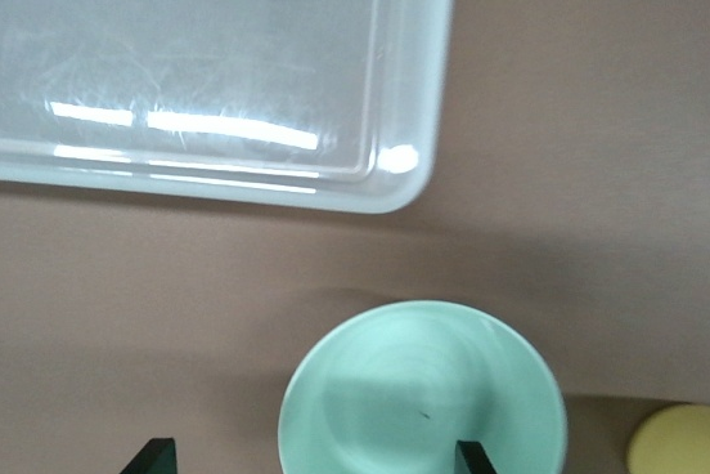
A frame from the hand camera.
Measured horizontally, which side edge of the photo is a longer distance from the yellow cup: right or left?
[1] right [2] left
2
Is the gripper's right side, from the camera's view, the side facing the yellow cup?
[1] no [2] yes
2
